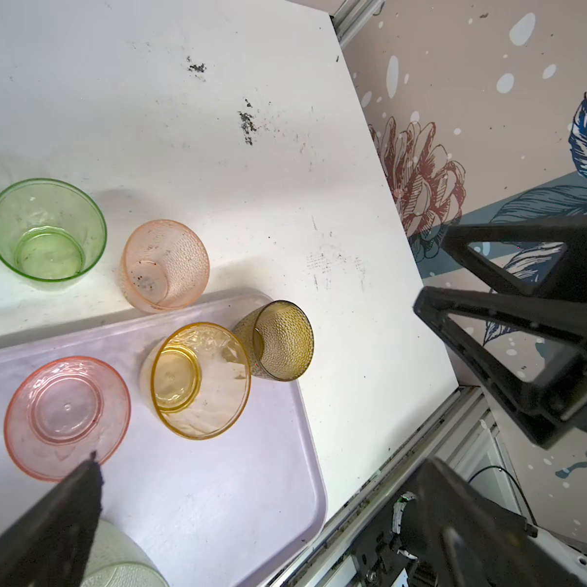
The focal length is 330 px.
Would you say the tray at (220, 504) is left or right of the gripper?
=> Left.
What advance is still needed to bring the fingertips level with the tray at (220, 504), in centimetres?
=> About 14.6 centimetres.
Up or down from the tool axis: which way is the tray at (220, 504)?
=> Down.
